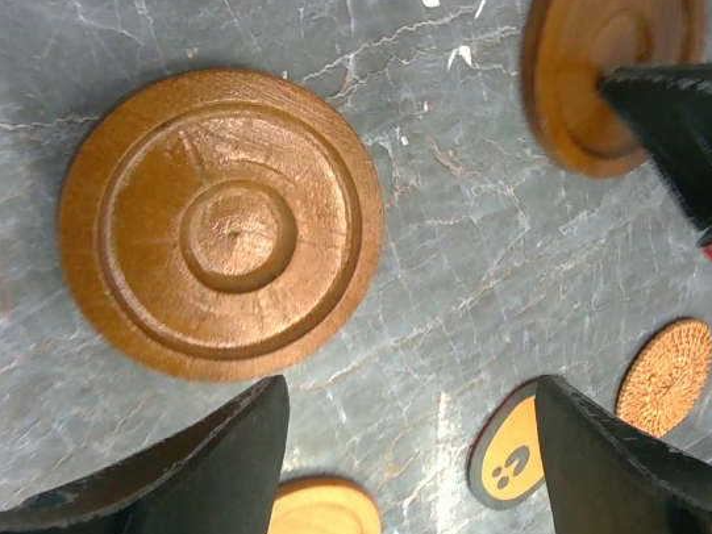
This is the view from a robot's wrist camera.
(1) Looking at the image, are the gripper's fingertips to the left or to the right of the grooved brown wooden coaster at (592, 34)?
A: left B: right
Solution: A
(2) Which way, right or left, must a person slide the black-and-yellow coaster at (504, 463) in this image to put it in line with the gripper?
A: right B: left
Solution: B
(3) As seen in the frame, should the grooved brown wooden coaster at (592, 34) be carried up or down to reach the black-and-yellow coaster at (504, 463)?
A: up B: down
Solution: B
